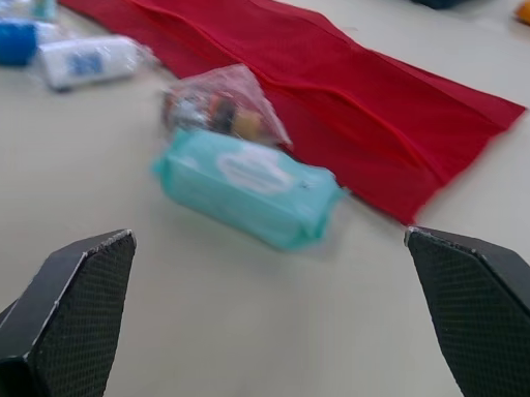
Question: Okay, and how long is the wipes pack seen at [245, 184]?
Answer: About 3.7in

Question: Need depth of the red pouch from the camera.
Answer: About 10.2in

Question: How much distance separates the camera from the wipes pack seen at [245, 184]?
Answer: About 7.9in

